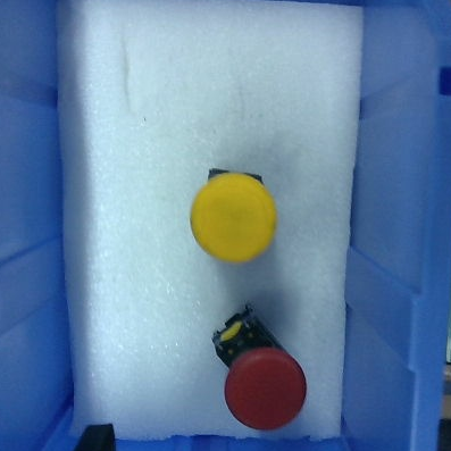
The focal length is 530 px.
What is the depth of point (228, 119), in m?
0.298
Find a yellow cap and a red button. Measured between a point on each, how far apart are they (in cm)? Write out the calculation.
Yellow cap: at (234, 210), depth: about 22.9 cm
Red button: at (265, 390), depth: about 24.0 cm
Offset across the image: about 8.2 cm
Depth offset = 24.0 - 22.9 = 1.1 cm
Total distance = sqrt(offset across the image^2 + depth offset^2) = sqrt(8.2^2 + 1.1^2) = 8.3 cm
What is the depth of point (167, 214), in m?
0.305
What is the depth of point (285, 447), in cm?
32.4
